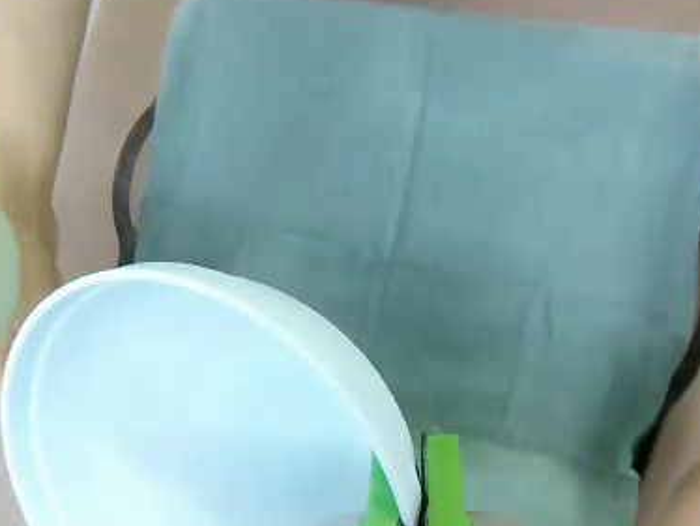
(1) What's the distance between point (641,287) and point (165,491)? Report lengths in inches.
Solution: 12.5
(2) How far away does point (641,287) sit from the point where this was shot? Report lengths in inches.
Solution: 15.3
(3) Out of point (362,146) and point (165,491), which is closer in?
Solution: point (165,491)
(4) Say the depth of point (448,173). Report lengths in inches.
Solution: 17.0
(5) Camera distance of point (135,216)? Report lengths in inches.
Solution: 19.4
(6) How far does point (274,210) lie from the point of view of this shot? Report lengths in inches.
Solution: 18.5
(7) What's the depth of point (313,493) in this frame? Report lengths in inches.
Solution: 6.5
